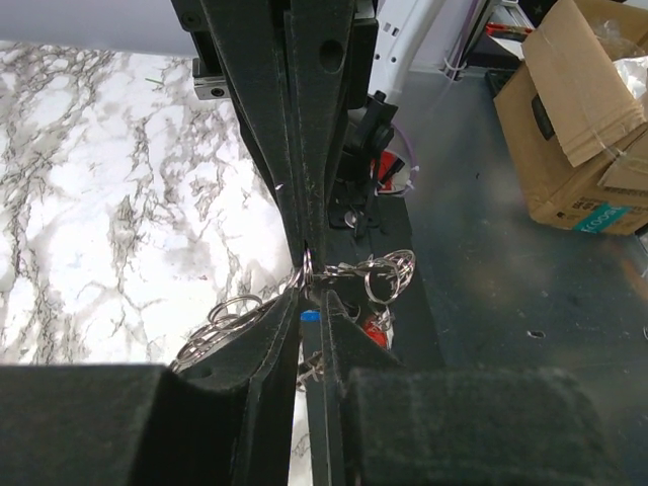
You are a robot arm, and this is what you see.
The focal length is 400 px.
| the spot at pixel (519, 316) distance from lens | 505mm |
| measured depth of the spot at pixel (609, 388) | 474mm |
| the spot at pixel (359, 143)/the spot at pixel (321, 162) farther from lens | the spot at pixel (359, 143) |
| 3D dist the spot at pixel (321, 162) to the spot at pixel (430, 343) | 375mm |
| the spot at pixel (458, 123) depth estimate | 691mm |
| the spot at pixel (430, 343) distance from lens | 464mm |
| the spot at pixel (443, 355) depth from viewpoint | 459mm |
